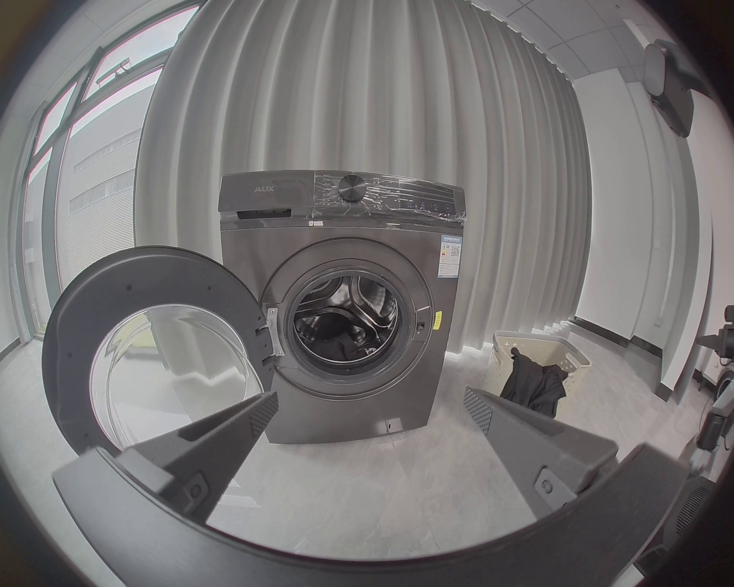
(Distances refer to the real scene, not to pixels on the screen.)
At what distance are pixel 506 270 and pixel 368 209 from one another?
1.162 m

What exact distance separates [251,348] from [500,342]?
0.905 meters

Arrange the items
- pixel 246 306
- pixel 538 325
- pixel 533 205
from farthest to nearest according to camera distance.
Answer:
pixel 538 325, pixel 533 205, pixel 246 306

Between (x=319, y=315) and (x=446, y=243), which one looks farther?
(x=319, y=315)

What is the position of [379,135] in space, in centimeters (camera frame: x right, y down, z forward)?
(5.6, -72.1, 75.7)

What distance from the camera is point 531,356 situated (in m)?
0.717

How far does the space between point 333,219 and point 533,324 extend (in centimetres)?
178.3

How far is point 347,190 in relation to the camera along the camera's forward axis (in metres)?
0.383

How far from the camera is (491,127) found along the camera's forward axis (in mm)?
810

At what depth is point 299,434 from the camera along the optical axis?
0.561 metres

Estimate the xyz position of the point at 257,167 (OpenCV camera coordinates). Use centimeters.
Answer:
(-43.6, -50.2, 65.4)

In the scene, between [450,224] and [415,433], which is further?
[415,433]

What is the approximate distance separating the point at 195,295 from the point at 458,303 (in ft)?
3.836

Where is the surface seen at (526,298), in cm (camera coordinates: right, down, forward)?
(117.5, 4.0, 121.3)

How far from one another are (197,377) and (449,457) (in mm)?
1181

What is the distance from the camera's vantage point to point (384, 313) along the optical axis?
0.820 metres

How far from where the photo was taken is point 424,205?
430 mm

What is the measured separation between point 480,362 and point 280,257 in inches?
48.97

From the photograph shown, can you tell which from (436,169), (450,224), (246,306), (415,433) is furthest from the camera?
(436,169)

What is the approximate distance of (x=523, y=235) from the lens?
3.611ft

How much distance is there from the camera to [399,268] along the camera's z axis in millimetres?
475

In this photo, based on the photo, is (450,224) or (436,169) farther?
(436,169)

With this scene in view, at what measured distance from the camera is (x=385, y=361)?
0.545m
